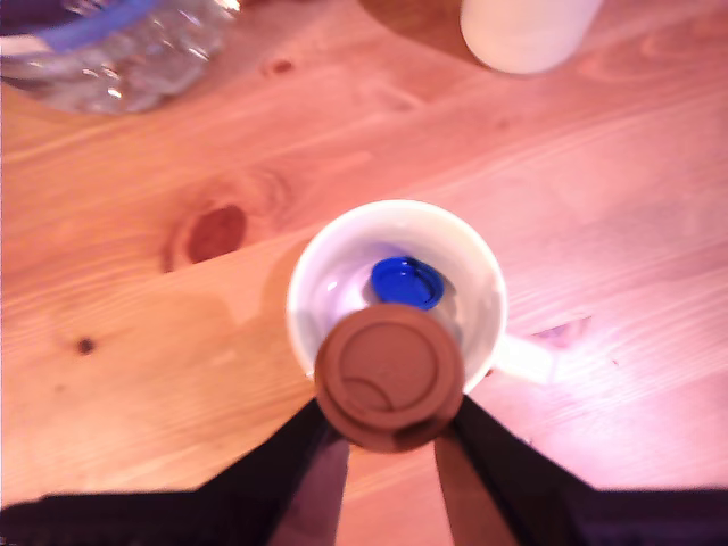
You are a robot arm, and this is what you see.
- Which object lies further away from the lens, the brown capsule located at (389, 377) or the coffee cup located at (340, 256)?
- the coffee cup
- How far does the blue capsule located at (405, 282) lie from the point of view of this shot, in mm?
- 263mm
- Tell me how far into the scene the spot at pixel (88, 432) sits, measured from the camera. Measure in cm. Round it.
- 28cm
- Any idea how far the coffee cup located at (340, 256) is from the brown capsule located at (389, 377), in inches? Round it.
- 6in
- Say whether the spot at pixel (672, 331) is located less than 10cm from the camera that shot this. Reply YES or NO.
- NO
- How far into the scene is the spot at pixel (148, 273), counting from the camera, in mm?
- 292mm
